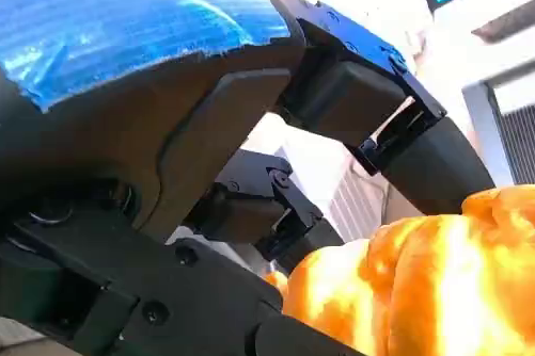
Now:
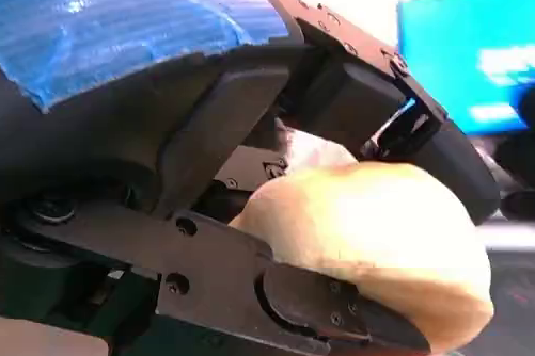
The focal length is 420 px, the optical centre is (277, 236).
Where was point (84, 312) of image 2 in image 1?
on the gripper
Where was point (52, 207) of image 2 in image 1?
on the gripper
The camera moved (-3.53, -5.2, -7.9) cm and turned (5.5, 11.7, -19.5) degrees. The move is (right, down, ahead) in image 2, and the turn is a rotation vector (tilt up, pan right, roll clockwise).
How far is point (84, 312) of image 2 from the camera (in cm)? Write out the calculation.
Same point in image 1: it moves with the camera, so can't triangulate
Depth by eye ~ 7.2 cm
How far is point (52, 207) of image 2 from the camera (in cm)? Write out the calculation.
Same point in image 1: it moves with the camera, so can't triangulate
Depth by eye ~ 6.1 cm
